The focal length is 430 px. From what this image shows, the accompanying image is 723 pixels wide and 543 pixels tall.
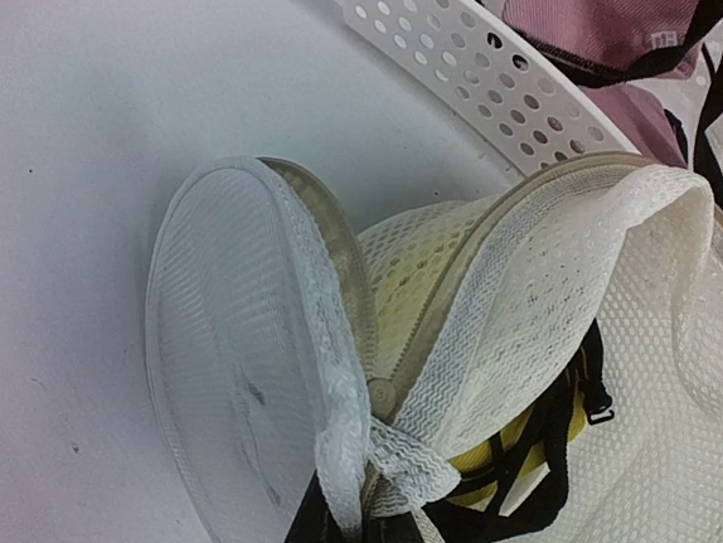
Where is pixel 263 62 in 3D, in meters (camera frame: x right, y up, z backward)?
(-0.055, 0.119, -0.221)

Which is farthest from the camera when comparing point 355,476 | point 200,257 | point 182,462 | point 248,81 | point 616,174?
point 248,81

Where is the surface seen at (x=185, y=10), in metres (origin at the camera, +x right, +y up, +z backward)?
(-0.111, 0.164, -0.222)

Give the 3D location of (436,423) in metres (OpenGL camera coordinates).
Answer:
(0.014, -0.029, -0.079)

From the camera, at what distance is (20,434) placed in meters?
0.172

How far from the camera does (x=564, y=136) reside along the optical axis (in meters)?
0.175

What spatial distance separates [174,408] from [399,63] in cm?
21.7

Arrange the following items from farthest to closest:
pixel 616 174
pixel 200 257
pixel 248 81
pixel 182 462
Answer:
pixel 248 81
pixel 182 462
pixel 200 257
pixel 616 174

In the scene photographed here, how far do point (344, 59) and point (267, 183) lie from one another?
162 millimetres

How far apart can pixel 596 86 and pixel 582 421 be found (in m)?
0.194

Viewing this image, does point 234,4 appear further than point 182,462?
Yes

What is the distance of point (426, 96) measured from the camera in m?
0.229

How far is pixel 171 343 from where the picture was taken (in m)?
0.180

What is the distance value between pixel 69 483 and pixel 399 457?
0.676 ft

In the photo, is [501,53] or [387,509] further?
[501,53]

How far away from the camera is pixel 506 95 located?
0.602 feet

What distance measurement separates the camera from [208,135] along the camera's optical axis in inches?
8.29

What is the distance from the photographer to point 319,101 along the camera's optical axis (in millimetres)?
221

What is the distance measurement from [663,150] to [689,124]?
0.069 metres

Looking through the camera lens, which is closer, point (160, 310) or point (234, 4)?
point (160, 310)

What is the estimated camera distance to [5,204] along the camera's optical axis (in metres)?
0.190

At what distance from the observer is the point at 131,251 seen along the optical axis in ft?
0.645

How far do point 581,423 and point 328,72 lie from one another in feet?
0.735
